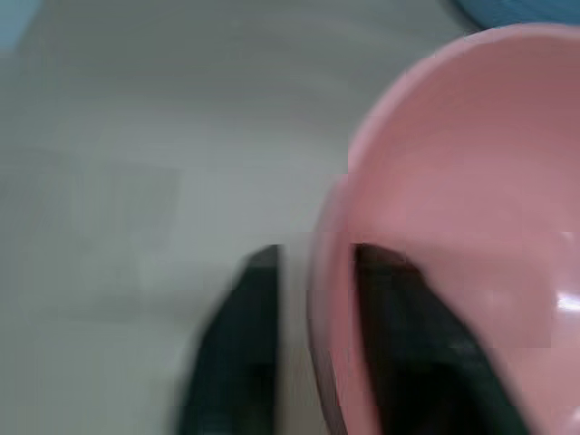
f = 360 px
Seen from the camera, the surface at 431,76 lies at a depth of 84 mm.
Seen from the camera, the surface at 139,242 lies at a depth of 126 mm.
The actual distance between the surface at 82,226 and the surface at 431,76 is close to 119 mm.
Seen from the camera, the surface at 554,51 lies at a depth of 85 mm.
